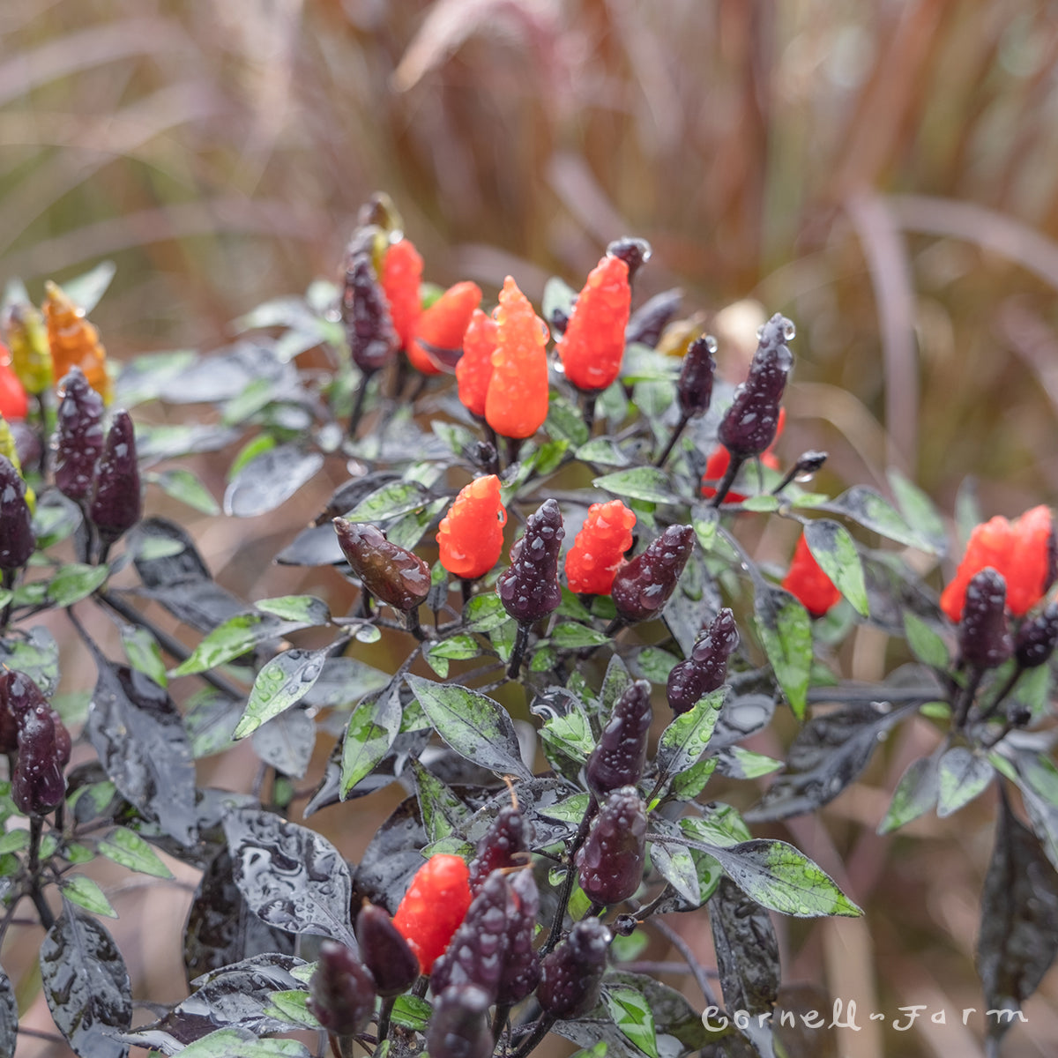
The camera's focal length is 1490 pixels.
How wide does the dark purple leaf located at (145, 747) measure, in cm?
My estimate is 1.5cm.
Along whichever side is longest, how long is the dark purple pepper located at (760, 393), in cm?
Estimated 2.4cm.
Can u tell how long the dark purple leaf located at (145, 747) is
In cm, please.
3.5cm.
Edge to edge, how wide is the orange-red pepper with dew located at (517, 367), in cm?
roughly 0.8cm
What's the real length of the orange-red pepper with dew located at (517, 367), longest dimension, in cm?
close to 2.5cm
